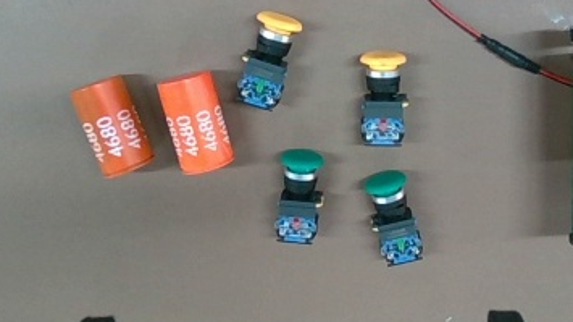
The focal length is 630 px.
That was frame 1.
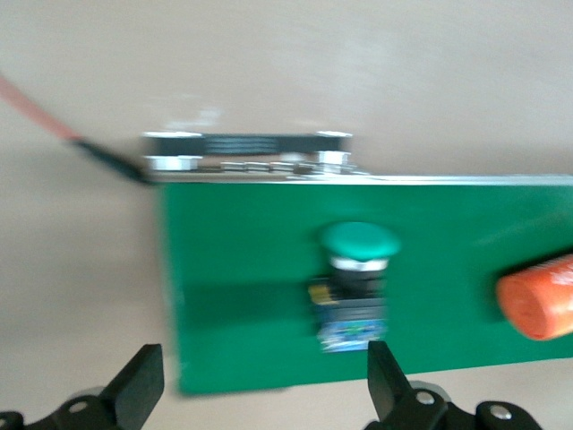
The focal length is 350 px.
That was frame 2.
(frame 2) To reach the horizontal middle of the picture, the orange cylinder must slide left.
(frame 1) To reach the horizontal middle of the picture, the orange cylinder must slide right.
